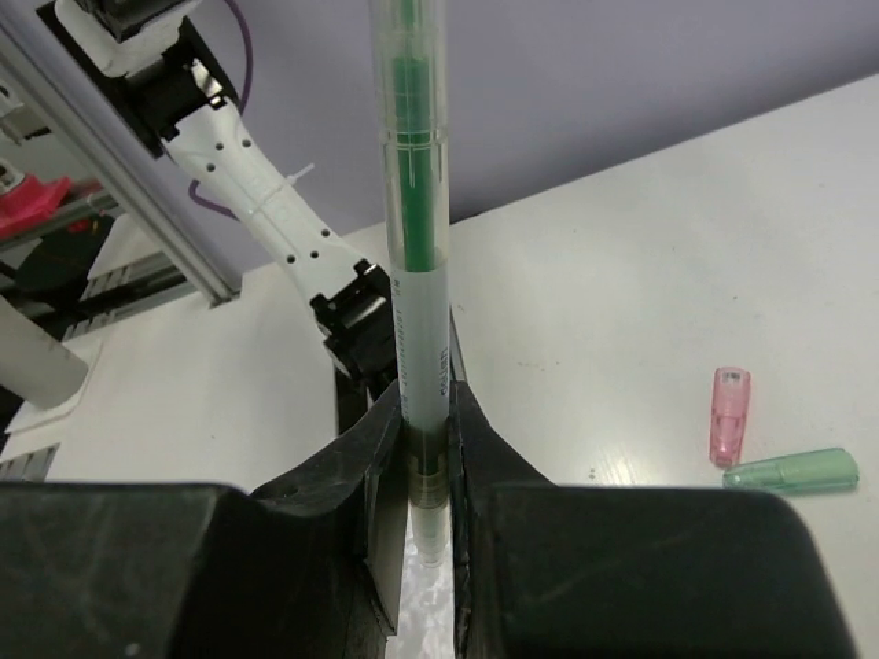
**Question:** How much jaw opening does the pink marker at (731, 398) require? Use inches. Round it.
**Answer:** ~1in.

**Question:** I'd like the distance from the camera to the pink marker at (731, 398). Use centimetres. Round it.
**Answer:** ~43cm.

